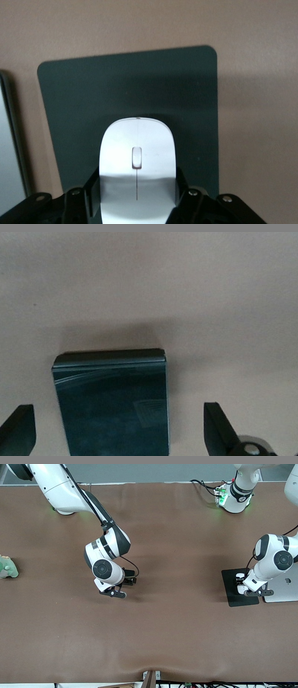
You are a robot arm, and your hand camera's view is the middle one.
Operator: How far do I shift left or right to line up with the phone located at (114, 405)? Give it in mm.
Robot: Left 5 mm.
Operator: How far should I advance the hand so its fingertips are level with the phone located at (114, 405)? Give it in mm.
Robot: Roughly 17 mm.
